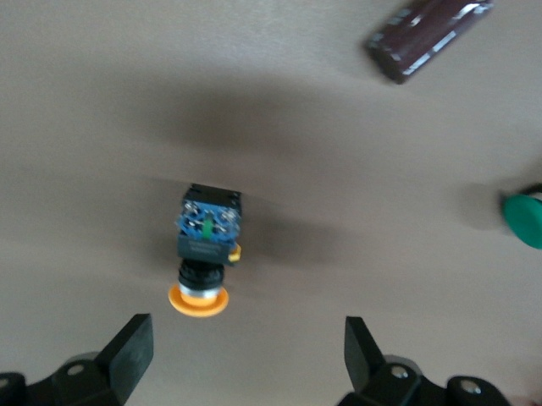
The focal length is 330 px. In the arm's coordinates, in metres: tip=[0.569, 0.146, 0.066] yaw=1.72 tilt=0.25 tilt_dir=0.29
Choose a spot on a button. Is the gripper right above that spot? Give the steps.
Button: pixel (204, 255)
Spot straight below the gripper: (252, 251)
Gap right in the image ≈ -0.028 m
Gap up in the image ≈ 0.015 m
Image right, in the arm's axes = (cos(yaw), sin(yaw)) = (cos(1.72), sin(1.72)) = (-0.149, 0.989)
Image up, in the arm's axes = (-sin(yaw), cos(yaw)) = (-0.989, -0.149)
Move = gap right · image right + gap up · image up = -0.028 · (-0.149, 0.989) + 0.015 · (-0.989, -0.149) = (-0.011, -0.030) m
New position = tip + move = (0.569, 0.146) + (-0.011, -0.030) = (0.558, 0.116) m
Distance to move = √((-0.011)² + (-0.030)²) = 0.032 m
Lined up (within 0.02 m)? 0.032 ≥ 0.02, so no
